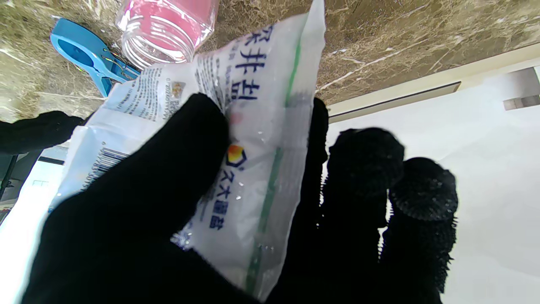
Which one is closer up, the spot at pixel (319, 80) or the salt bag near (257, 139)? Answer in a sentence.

When the spot at pixel (319, 80) and the salt bag near (257, 139) are compared by distance to the camera, the closer is the salt bag near (257, 139).

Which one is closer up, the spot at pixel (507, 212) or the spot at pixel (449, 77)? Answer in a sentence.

When the spot at pixel (507, 212) and the spot at pixel (449, 77) are compared by distance to the camera, the closer is the spot at pixel (507, 212).

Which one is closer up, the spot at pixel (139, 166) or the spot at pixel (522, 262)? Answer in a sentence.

When the spot at pixel (139, 166) and the spot at pixel (522, 262) are compared by distance to the camera, the closer is the spot at pixel (139, 166).

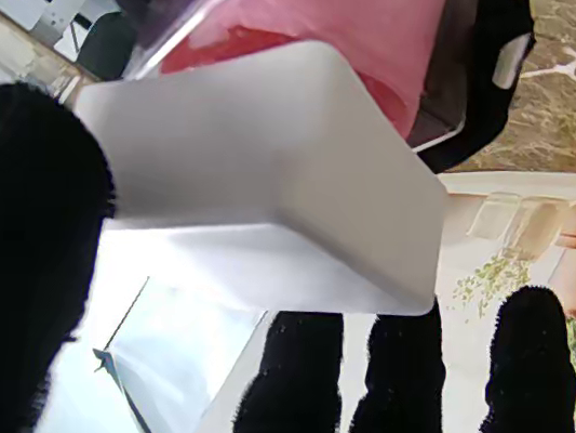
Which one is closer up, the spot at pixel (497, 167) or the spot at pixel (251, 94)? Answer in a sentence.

When the spot at pixel (497, 167) and the spot at pixel (251, 94) are compared by distance to the camera, the closer is the spot at pixel (251, 94).

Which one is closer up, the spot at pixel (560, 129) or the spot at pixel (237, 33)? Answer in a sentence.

When the spot at pixel (560, 129) and the spot at pixel (237, 33) are compared by distance to the camera, the closer is the spot at pixel (237, 33).

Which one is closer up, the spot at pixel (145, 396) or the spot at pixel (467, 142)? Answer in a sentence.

When the spot at pixel (145, 396) and the spot at pixel (467, 142) are compared by distance to the camera, the closer is the spot at pixel (467, 142).

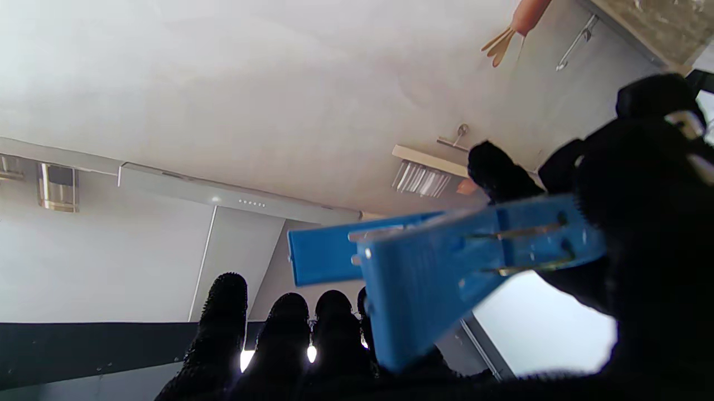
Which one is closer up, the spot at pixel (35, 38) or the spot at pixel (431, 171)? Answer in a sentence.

When the spot at pixel (35, 38) and the spot at pixel (431, 171) are compared by distance to the camera, the closer is the spot at pixel (35, 38).

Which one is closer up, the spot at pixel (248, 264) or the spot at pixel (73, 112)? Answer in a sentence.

When the spot at pixel (248, 264) and the spot at pixel (73, 112) are compared by distance to the camera, the closer is the spot at pixel (73, 112).

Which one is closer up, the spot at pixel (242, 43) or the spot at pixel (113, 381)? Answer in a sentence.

When the spot at pixel (242, 43) and the spot at pixel (113, 381) are compared by distance to the camera, the closer is the spot at pixel (242, 43).

